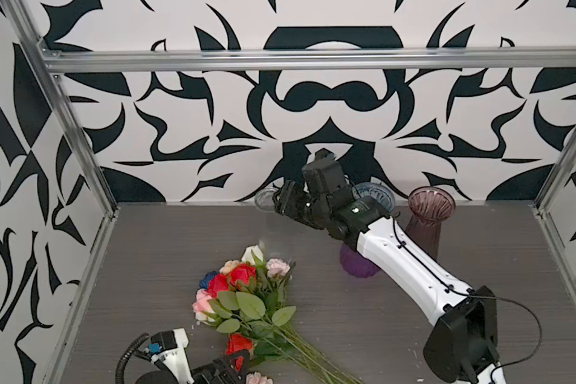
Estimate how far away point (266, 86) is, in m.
1.024
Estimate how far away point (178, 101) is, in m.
1.036
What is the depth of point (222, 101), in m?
1.059
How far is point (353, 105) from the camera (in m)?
1.070
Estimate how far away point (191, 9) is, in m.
0.888
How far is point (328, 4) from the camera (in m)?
0.892
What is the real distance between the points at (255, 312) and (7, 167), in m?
0.548
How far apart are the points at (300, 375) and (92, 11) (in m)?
0.830
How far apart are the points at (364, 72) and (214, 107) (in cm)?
35.4
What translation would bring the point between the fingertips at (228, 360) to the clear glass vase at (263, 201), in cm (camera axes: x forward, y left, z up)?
13.4, -4.8, 29.2
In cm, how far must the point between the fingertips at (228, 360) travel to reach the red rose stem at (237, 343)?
12.8
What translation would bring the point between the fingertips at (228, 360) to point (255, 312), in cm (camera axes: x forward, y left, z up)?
10.0, -3.6, 7.0
